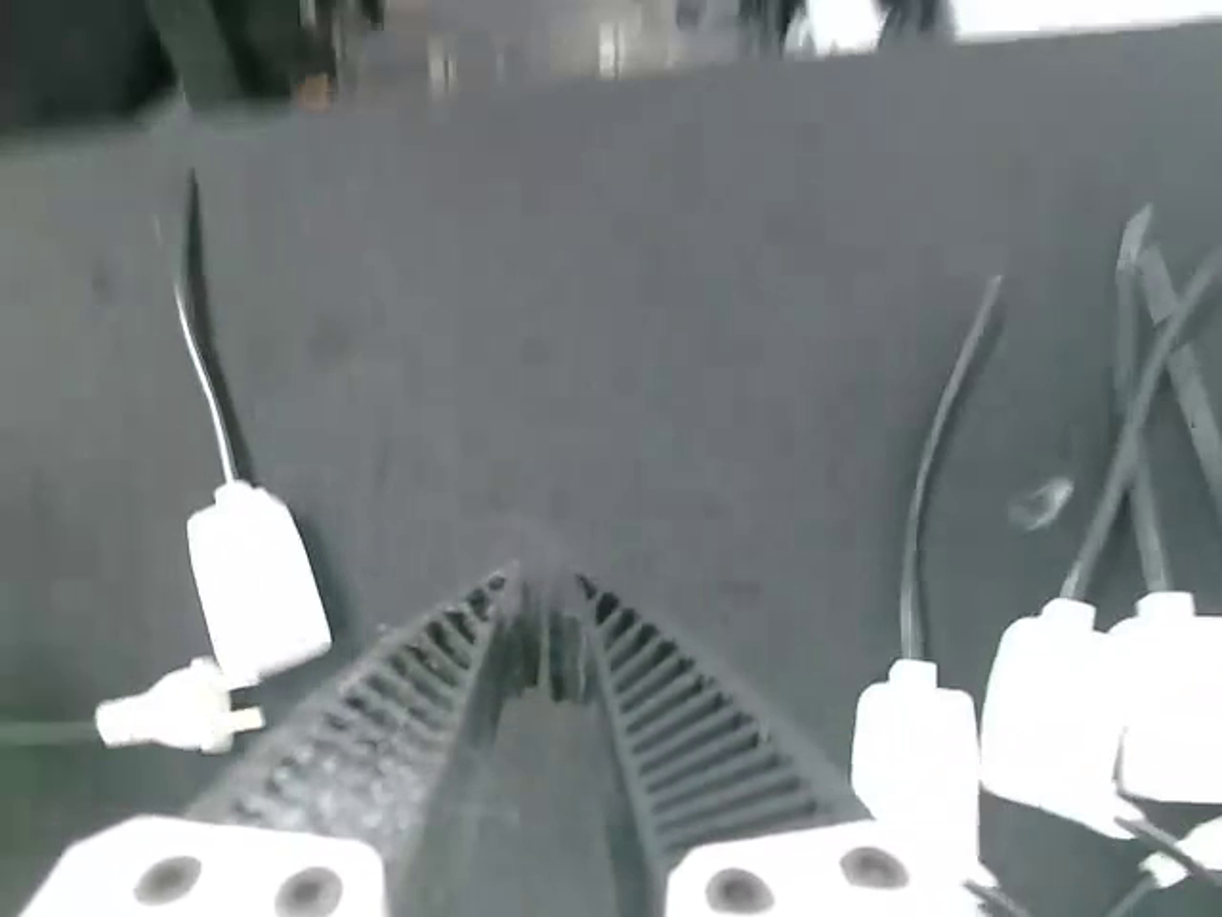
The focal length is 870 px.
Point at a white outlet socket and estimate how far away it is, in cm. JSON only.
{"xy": [254, 583], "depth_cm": 28.3}
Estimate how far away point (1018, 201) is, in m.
0.296
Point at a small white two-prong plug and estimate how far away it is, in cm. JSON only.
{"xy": [178, 719], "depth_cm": 27.7}
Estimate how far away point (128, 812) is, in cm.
27.3
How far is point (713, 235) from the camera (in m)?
0.303
